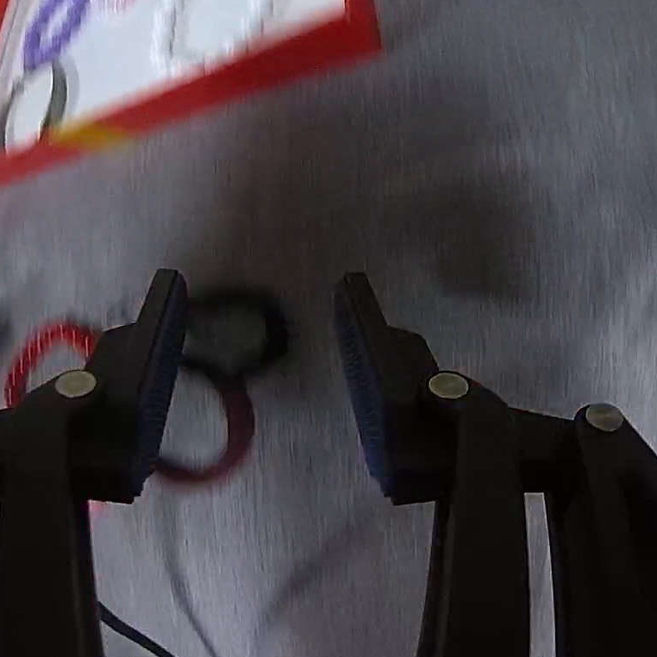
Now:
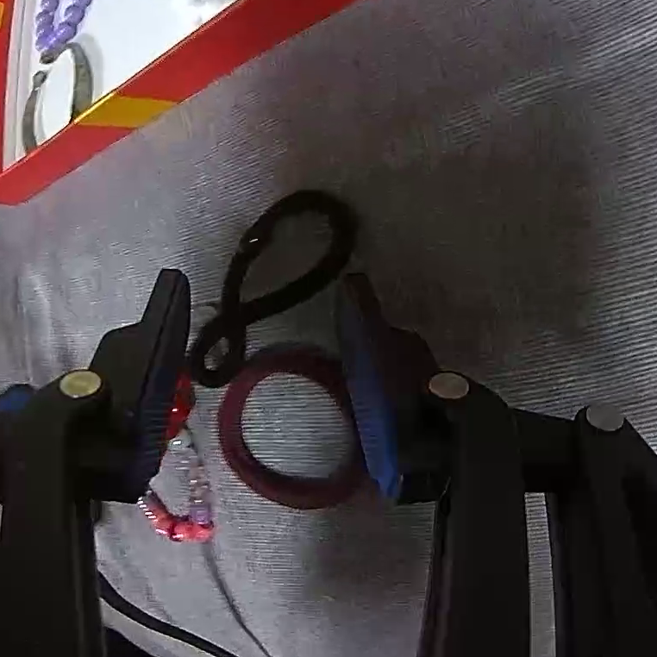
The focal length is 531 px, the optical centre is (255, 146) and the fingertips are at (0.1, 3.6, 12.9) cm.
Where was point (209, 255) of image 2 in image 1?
[142, 268]
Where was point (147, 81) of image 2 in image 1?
[116, 113]
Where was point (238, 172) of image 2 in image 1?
[178, 202]
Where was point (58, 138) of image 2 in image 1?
[28, 145]
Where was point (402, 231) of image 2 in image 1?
[312, 271]
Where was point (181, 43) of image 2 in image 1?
[148, 89]
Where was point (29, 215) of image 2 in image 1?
out of view
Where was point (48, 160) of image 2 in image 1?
[15, 163]
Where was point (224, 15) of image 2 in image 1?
[188, 73]
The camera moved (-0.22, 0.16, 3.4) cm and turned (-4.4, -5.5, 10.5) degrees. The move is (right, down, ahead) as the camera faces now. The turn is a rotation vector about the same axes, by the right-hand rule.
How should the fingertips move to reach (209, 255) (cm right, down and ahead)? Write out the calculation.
Same point in image 1: (142, 268)
Lens distortion: too large to triangulate
Estimated depth ≈ 16.9 cm
Right of the camera = (x − centre x) × depth / focal length = (209 − 255) × 16.9 / 531 = -1.5 cm
Down from the camera = (y − centre y) × depth / focal length = (255 − 146) × 16.9 / 531 = 3.5 cm
Offset = (right, down, depth) − fingertips = (-1.5, 3.5, 16.9) − (0.1, 3.6, 12.9) = (-1.6, -0.1, 4.0) cm
Would the fingertips close on that exact spot? no
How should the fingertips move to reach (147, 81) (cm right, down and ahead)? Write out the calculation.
Same point in image 1: (116, 113)
Lens distortion: too large to triangulate
Estimated depth ≈ 17.4 cm
Right of the camera = (x − centre x) × depth / focal length = (147 − 255) × 17.4 / 531 = -3.5 cm
Down from the camera = (y − centre y) × depth / focal length = (81 − 146) × 17.4 / 531 = -2.1 cm
Offset = (right, down, depth) − fingertips = (-3.5, -2.1, 17.4) − (0.1, 3.6, 12.9) = (-3.6, -5.7, 4.5) cm
Would the fingertips close on that exact spot? no
